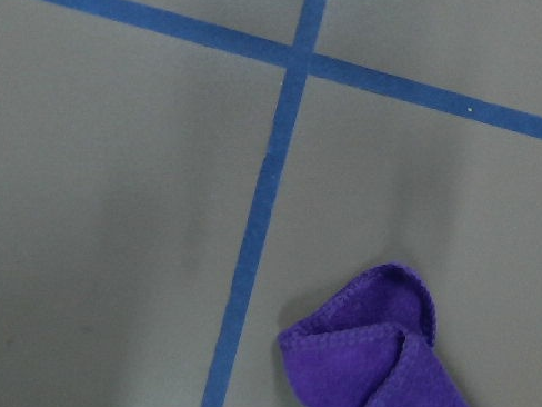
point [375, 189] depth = 241 millimetres
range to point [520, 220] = 251 millimetres
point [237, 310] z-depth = 234 millimetres
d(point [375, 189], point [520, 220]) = 73 millimetres
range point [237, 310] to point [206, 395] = 41 millimetres
